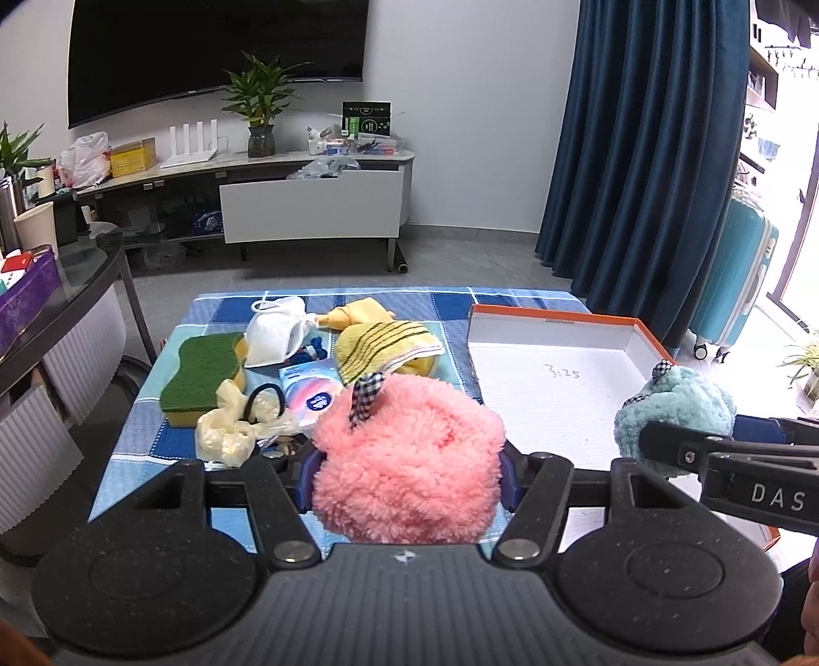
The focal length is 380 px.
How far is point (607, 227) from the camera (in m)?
1.21
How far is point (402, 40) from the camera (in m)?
1.14
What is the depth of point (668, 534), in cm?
5.5
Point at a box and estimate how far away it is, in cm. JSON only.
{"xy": [359, 116], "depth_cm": 125.7}
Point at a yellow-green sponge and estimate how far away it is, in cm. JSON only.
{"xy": [209, 359], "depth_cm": 31.3}
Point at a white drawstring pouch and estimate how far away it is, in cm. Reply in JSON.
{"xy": [280, 325], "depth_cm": 34.1}
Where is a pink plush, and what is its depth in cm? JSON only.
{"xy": [416, 473], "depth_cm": 10.0}
